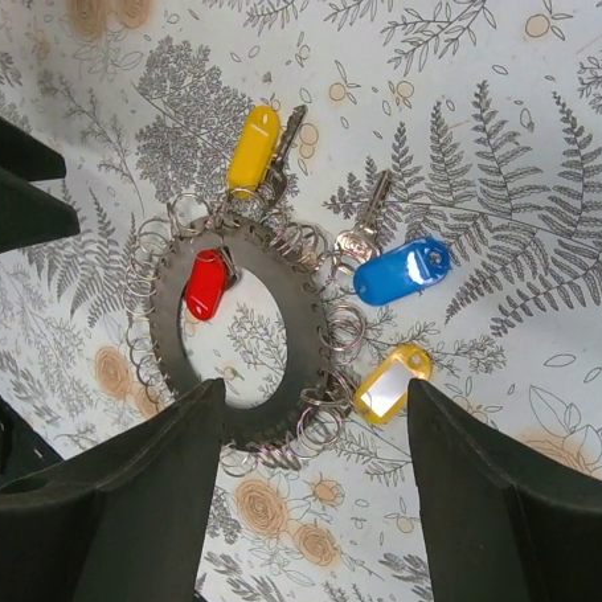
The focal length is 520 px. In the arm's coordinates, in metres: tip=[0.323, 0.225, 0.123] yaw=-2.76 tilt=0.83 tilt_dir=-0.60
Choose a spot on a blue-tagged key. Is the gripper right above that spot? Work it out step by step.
Blue-tagged key: at (417, 265)
Going straight down, the gripper lands at: (439, 322)
Error right in the picture ≈ -0.009 m
Error up in the picture ≈ 0.026 m
Picture right, in the arm's axes = (cos(yaw), sin(yaw)) = (cos(-2.76), sin(-2.76)) = (-0.928, -0.372)
Picture up, in the arm's axes = (-sin(yaw), cos(yaw)) = (0.372, -0.928)
Move = error right · picture right + error up · picture up = -0.009 · (-0.928, -0.372) + 0.026 · (0.372, -0.928) = (0.018, -0.021) m
Goal = tip + move = (0.323, 0.225) + (0.018, -0.021) = (0.341, 0.204) m
Length of the move = √(0.018² + (-0.021)²) = 0.028 m
Lined up (within 0.02 m)? 0.028 ≥ 0.02, so no
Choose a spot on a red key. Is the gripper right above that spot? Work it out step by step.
Red key: at (208, 278)
Going straight down, the gripper lands at: (439, 322)
Error right in the picture ≈ -0.133 m
Error up in the picture ≈ 0.012 m
Picture right, in the arm's axes = (cos(yaw), sin(yaw)) = (cos(-2.76), sin(-2.76)) = (-0.928, -0.372)
Picture up, in the arm's axes = (-sin(yaw), cos(yaw)) = (0.372, -0.928)
Move = error right · picture right + error up · picture up = -0.133 · (-0.928, -0.372) + 0.012 · (0.372, -0.928) = (0.128, 0.038) m
Goal = tip + move = (0.323, 0.225) + (0.128, 0.038) = (0.451, 0.263) m
Length of the move = √(0.128² + 0.038²) = 0.134 m
Lined up (within 0.02 m)? 0.134 ≥ 0.02, so no
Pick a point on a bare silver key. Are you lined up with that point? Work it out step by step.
Bare silver key: at (275, 181)
Going straight down, the gripper lands at: (439, 322)
Error right in the picture ≈ -0.089 m
Error up in the picture ≈ 0.065 m
Picture right, in the arm's axes = (cos(yaw), sin(yaw)) = (cos(-2.76), sin(-2.76)) = (-0.928, -0.372)
Picture up, in the arm's axes = (-sin(yaw), cos(yaw)) = (0.372, -0.928)
Move = error right · picture right + error up · picture up = -0.089 · (-0.928, -0.372) + 0.065 · (0.372, -0.928) = (0.107, -0.027) m
Goal = tip + move = (0.323, 0.225) + (0.107, -0.027) = (0.430, 0.198) m
Length of the move = √(0.107² + (-0.027)²) = 0.110 m
Lined up (within 0.02 m)? 0.110 ≥ 0.02, so no
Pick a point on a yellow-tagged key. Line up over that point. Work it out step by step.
Yellow-tagged key: at (381, 396)
Going straight down, the gripper lands at: (439, 322)
Error right in the picture ≈ -0.027 m
Error up in the picture ≈ -0.041 m
Picture right, in the arm's axes = (cos(yaw), sin(yaw)) = (cos(-2.76), sin(-2.76)) = (-0.928, -0.372)
Picture up, in the arm's axes = (-sin(yaw), cos(yaw)) = (0.372, -0.928)
Move = error right · picture right + error up · picture up = -0.027 · (-0.928, -0.372) + (-0.041) · (0.372, -0.928) = (0.010, 0.048) m
Goal = tip + move = (0.323, 0.225) + (0.010, 0.048) = (0.333, 0.273) m
Length of the move = √(0.010² + 0.048²) = 0.049 m
Lined up already (within 0.02 m)? 0.049 ≥ 0.02, so no
